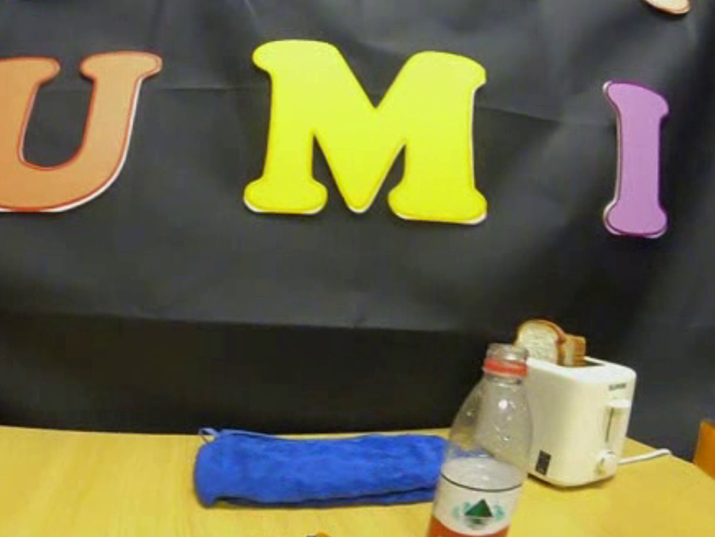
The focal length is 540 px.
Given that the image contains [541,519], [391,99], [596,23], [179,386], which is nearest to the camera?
[541,519]

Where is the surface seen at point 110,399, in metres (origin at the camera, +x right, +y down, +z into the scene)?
(-0.336, 0.200, 0.637)

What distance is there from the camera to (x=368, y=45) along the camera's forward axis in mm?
747

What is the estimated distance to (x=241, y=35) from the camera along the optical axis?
0.71 m

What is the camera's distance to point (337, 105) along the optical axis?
28.78 inches

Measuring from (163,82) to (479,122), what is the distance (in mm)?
476

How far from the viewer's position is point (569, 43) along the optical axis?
2.700 feet

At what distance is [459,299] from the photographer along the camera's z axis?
746 millimetres

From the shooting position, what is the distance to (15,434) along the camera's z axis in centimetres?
56.0

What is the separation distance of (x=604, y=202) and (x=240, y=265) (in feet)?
1.91

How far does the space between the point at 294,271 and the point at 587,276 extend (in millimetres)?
465

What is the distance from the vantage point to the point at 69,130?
25.58 inches

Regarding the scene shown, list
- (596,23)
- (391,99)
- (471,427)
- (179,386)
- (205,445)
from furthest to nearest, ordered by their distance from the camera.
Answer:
(596,23), (391,99), (179,386), (205,445), (471,427)

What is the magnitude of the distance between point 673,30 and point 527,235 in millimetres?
686

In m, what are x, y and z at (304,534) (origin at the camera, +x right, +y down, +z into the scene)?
(-0.044, 0.275, 0.421)

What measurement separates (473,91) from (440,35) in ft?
0.41

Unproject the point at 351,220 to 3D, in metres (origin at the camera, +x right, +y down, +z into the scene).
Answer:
(-0.007, -0.075, 0.726)

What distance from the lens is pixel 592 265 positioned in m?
0.79

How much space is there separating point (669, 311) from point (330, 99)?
25.91 inches

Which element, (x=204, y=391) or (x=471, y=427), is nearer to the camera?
(x=471, y=427)

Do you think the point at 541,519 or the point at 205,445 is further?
the point at 205,445

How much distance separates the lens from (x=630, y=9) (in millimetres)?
870
